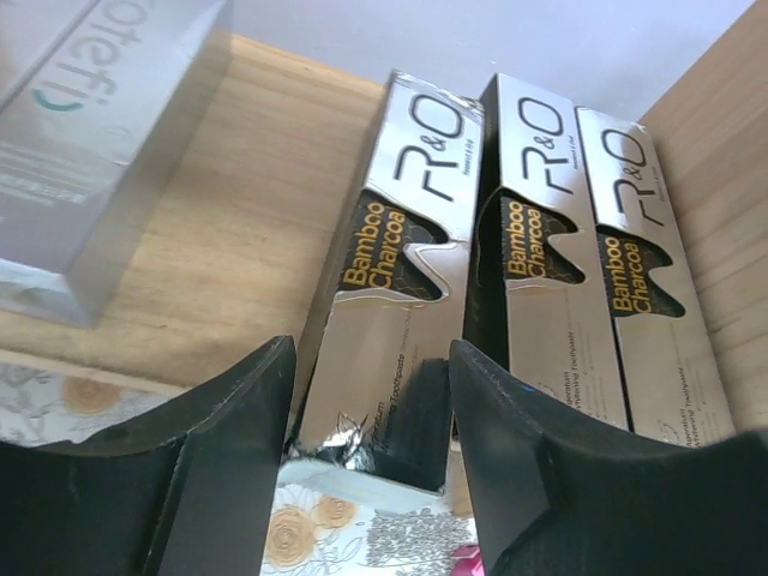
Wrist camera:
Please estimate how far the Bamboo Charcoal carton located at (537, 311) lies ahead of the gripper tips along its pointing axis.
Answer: 25 mm
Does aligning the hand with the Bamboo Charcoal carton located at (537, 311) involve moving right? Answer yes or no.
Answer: yes
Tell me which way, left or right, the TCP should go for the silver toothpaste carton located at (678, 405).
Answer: right
